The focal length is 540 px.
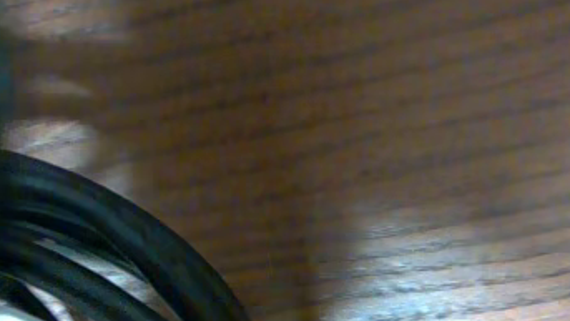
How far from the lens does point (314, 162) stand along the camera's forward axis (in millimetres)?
95

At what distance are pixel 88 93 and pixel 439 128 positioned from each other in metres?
0.06

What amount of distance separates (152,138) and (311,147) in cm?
2.8

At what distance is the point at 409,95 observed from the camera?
9.3cm

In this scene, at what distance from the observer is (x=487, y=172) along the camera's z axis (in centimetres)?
9.5

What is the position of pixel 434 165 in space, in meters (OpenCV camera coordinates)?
(0.026, 0.001, 0.095)

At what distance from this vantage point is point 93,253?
0.10m

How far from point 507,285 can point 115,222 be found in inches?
2.82

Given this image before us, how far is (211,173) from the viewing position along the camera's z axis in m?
0.10

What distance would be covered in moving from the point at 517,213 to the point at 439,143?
0.064ft

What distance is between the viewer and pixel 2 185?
0.294 feet

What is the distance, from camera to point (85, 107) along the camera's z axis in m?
0.09

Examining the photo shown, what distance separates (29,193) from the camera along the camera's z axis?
0.09 m

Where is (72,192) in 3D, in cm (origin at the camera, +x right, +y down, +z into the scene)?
(-3.6, 0.5, 9.1)

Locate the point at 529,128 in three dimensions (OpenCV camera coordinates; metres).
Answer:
(0.041, -0.005, 0.094)

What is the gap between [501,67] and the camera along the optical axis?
0.301 ft

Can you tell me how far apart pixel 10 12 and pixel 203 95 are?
35mm

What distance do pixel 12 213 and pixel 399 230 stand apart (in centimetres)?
6.9
